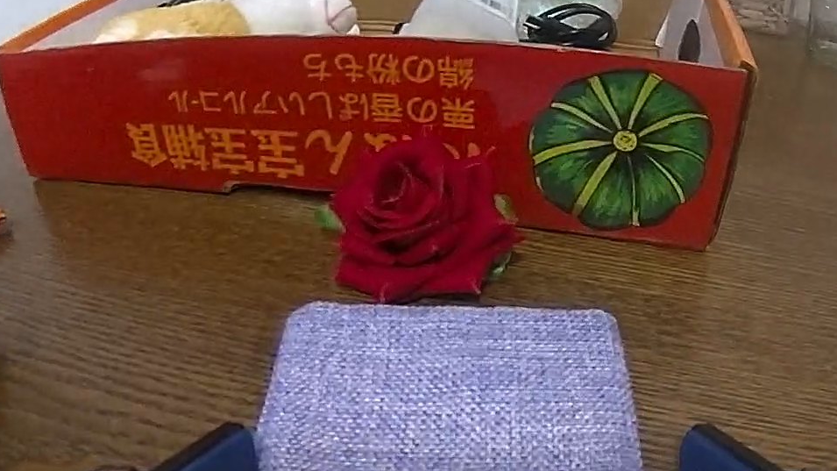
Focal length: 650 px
Operator: Working leftmost-first in the camera view, which should be grasped before the other, the red rose at <426, 227> or the plush toy?
A) the plush toy
B) the red rose
Robot: A)
Operator: If objects in the photo were listed from top to bottom, which of the red rose at <426, 227> or the plush toy would come later?
A) the plush toy
B) the red rose
Robot: B)
Operator: Which direction, right or left, should a viewer glance to move from the red rose at <426, 227> over to the plush toy in this picture?
A) right
B) left
Robot: B)
Operator: Using a depth slice that isolates whichever of the plush toy and the red rose at <426, 227> is nearer, would the slice exclude the red rose at <426, 227>?
A) no
B) yes
Robot: A)
